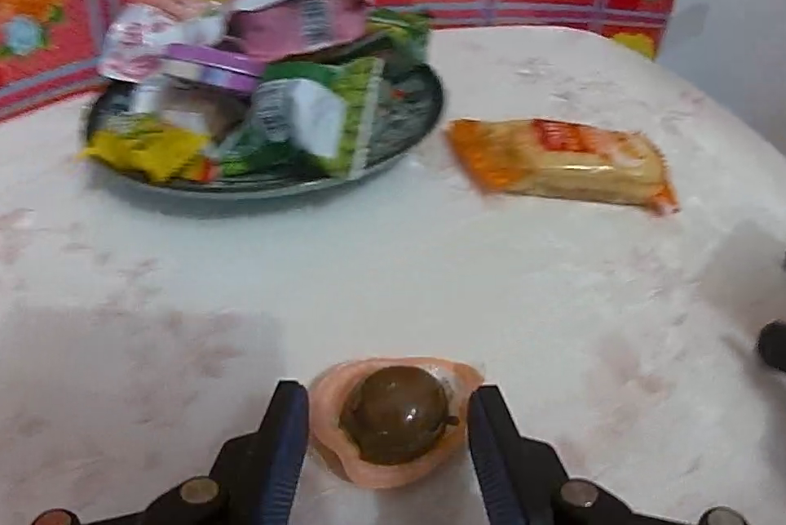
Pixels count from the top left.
### Imagine the robot picked up the orange wafer pack and placed it at the round brown sweet. Would it have moved the object closer to the camera or farther from the camera?
A: farther B: closer
B: closer

### Across the image, toward the plate at (411, 99), which way does the orange wafer pack need to go? Left or right?
A: right B: left
B: left

### Left or right: which way does the orange wafer pack travel to reach the round brown sweet in this shot?
A: right B: left
B: left

### With respect to the picture, does the plate at (411, 99) head down or up to reach the round brown sweet?
A: down B: up
A: down

### with the round brown sweet as reference, is the orange wafer pack up or down in the image
A: down B: up
B: up

